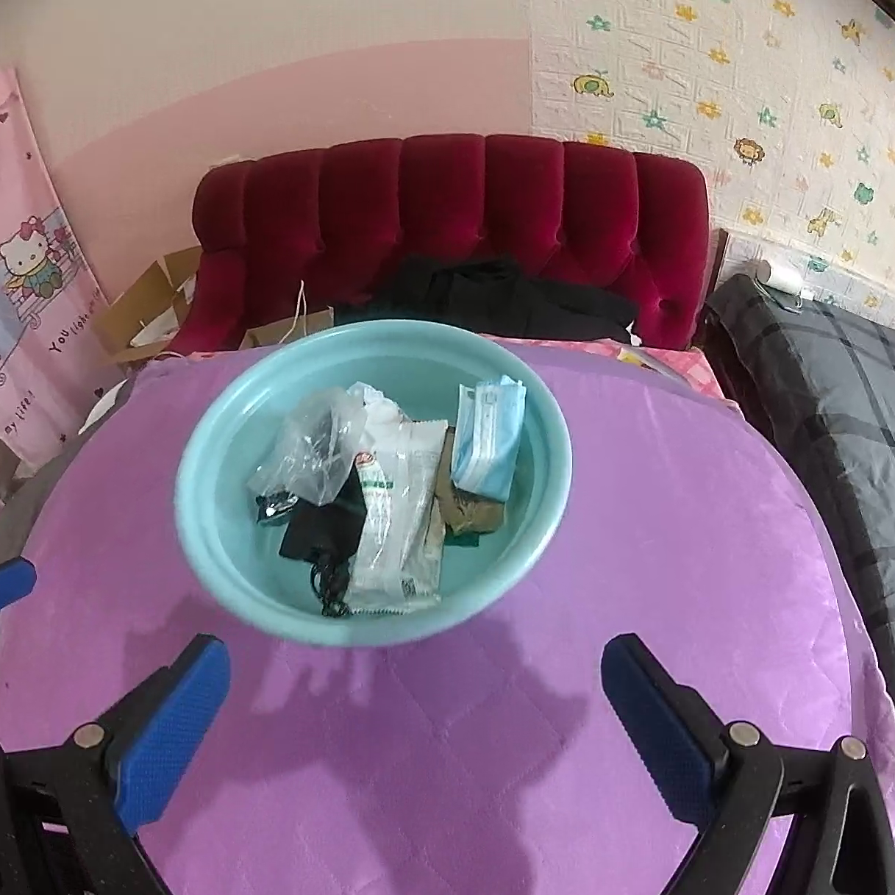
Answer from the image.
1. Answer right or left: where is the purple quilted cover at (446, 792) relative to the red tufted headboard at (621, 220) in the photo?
Left
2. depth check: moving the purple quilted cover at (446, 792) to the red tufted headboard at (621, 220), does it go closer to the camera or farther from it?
Farther
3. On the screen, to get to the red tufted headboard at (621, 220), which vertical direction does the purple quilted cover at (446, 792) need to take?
Up
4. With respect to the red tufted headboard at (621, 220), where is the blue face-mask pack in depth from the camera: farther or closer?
Closer
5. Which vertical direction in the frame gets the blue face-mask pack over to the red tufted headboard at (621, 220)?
Up
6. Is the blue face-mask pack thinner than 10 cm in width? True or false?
True
